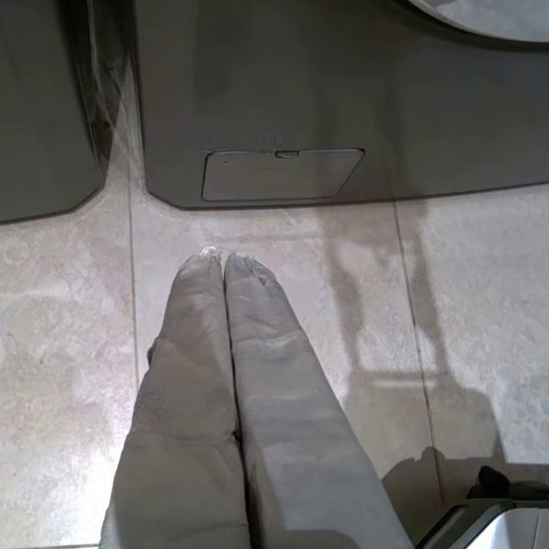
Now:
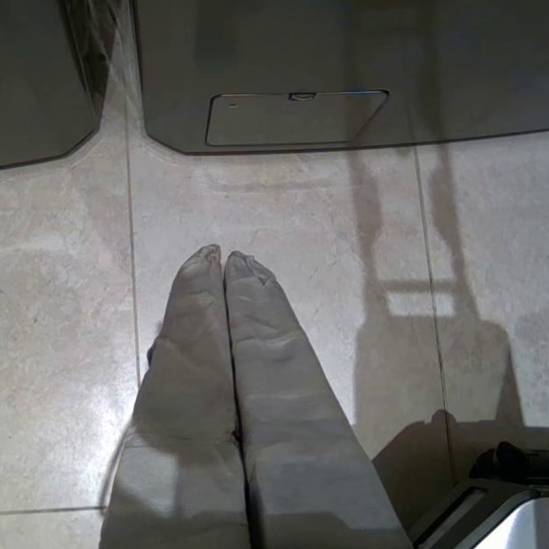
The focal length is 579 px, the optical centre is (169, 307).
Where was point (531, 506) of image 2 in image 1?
[508, 516]
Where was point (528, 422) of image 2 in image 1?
[514, 459]
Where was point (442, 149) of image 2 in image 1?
[418, 205]
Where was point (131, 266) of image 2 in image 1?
[132, 311]
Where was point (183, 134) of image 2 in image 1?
[181, 189]
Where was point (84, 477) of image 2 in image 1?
[85, 515]
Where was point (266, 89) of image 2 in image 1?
[254, 147]
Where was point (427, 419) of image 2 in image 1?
[417, 456]
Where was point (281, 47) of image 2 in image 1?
[267, 110]
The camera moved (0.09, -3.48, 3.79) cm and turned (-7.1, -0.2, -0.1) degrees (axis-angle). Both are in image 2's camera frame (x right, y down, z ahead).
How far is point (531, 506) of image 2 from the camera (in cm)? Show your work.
Same point in image 1: (508, 516)
Lens distortion: too large to triangulate
Estimated depth ≈ 36.7 cm
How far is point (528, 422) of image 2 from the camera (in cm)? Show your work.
Same point in image 1: (514, 459)
Lens distortion: small
Corrected for the turn = (514, 459) rotated by (7.1, 0.2, 0.1) degrees = (508, 385)
Parallax in y = 385 - 422 = -37 px
Pixels from centre = 385 - 307 = 78 px
Depth = (focal length × move down - pixels from centre × move ahead) / parallax = (579 × (-3.48) - 78 × 3.79) / (-37) = (-2014.92 - 295.62) / (-37) = -2310.54 / (-37) = 62.4 cm
